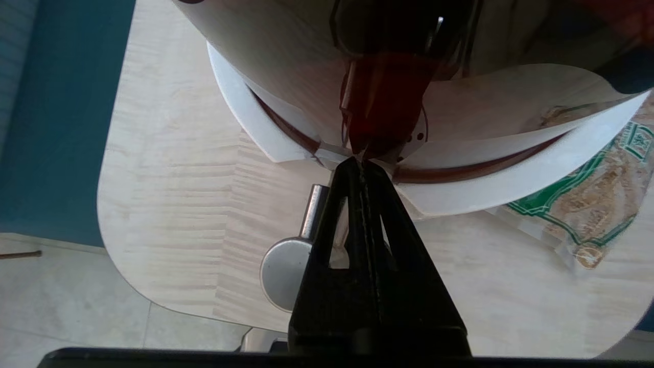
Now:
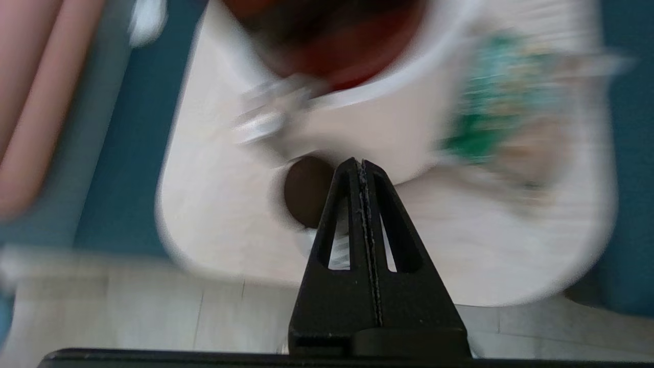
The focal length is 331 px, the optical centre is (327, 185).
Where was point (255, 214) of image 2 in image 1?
[232, 241]
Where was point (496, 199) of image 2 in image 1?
[540, 248]
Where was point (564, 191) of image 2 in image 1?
[622, 246]
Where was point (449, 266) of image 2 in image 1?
[478, 325]
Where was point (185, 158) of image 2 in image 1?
[132, 154]
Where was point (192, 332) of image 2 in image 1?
[147, 309]
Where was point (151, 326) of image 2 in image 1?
[98, 303]
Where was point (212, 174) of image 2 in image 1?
[171, 180]
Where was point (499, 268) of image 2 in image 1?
[537, 331]
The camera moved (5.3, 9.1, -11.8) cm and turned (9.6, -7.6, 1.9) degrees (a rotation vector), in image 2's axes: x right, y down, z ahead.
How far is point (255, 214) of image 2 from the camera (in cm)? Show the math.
Same point in image 1: (232, 241)
Lens distortion: small
Without the rotation = (232, 241) rotated by (-9.6, 7.6, -1.9) degrees = (278, 300)
Disparity in y = 300 − 214 = 86 px
Pixels from centre = 300 − 185 = 115 px
Depth = (focal length × move down − pixels from centre × move ahead) / disparity = (331 × 9.1 − 115 × (-11.8)) / 86 = (3012.1 − (-1357)) / 86 = 4369.1 / 86 = 50.8 cm
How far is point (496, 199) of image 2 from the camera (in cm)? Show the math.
Same point in image 1: (540, 248)
Lens distortion: small
Without the rotation = (540, 248) rotated by (-9.6, 7.6, -1.9) degrees = (625, 309)
Disparity in x = 625 − 496 = 129 px
Pixels from centre = 625 − 327 = 298 px
Depth = (focal length × move right − pixels from centre × move ahead) / disparity = (331 × 5.3 − 298 × (-11.8)) / 129 = (1754.3 − (-3516.4)) / 129 = 5270.7 / 129 = 40.9 cm
